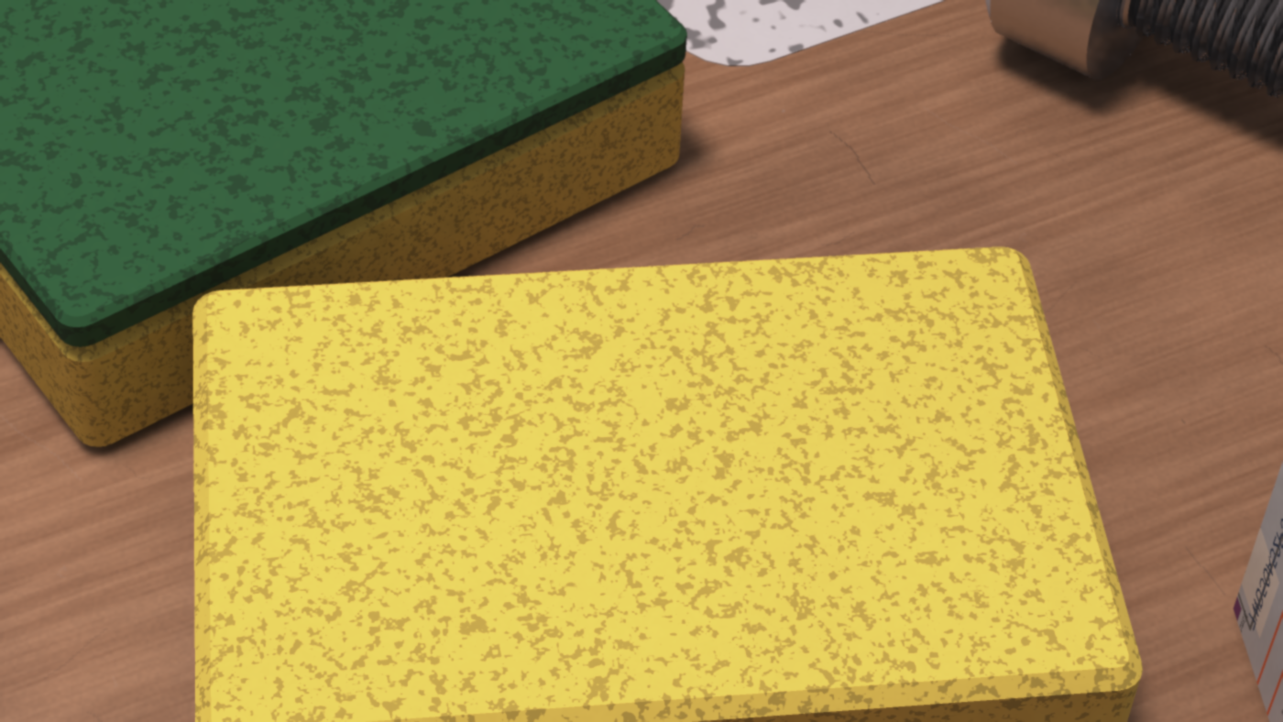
Estimate how far from the lens the spot at (398,505) is.
1. 343 millimetres
2. 753 millimetres
Answer: 1. 343 millimetres
Estimate how far from the lens the spot at (215,718) is.
1. 115 millimetres
2. 321 millimetres
3. 192 millimetres
Answer: 2. 321 millimetres
Estimate how far from the lens the spot at (1058,649) is.
1. 332 millimetres
2. 501 millimetres
3. 756 millimetres
Answer: 1. 332 millimetres
